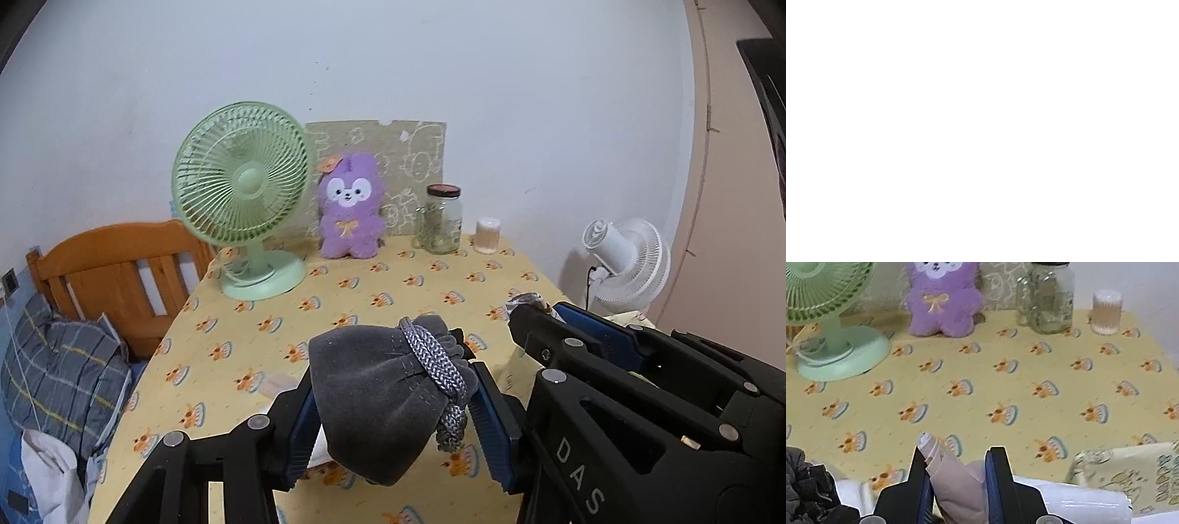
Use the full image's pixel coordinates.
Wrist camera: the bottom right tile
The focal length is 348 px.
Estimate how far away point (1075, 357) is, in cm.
53.4
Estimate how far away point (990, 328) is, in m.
0.65
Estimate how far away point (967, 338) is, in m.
0.62
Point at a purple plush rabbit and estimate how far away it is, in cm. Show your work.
Position in the image: (941, 283)
Opposite edges: (910, 278), (978, 274)
Apparent span = √((978 − 910)² + (278 − 274)²) = 68 px
Physical span ≈ 12.2 cm
Distance from the camera = focal length × physical span ÷ apparent span = 348 × 12.2 ÷ 68 = 62.4 cm
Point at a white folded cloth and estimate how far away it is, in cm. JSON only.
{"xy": [1079, 508], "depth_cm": 10.2}
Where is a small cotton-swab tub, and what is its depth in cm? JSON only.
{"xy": [1107, 311], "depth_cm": 57.5}
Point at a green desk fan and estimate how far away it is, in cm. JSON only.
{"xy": [804, 266], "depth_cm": 39.9}
